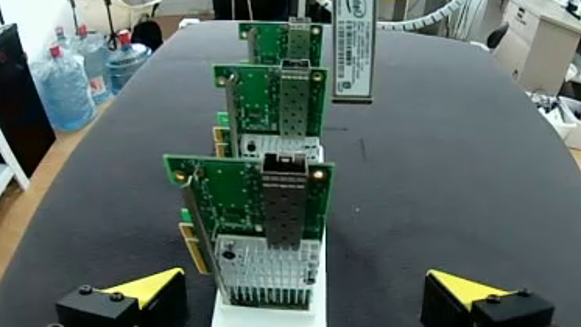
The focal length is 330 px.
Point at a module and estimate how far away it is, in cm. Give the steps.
Location: (254, 214)
Edge pixels: (181, 232), (323, 232)
Size in the image = 323 - 181 = 142 px
Actual size ≈ 6.4 cm
Distance = focal length × actual size / size in the image = 330 × 6.4 / 142 = 14.9 cm
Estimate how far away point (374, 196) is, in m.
0.31
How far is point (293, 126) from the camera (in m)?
0.20
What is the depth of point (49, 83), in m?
1.33
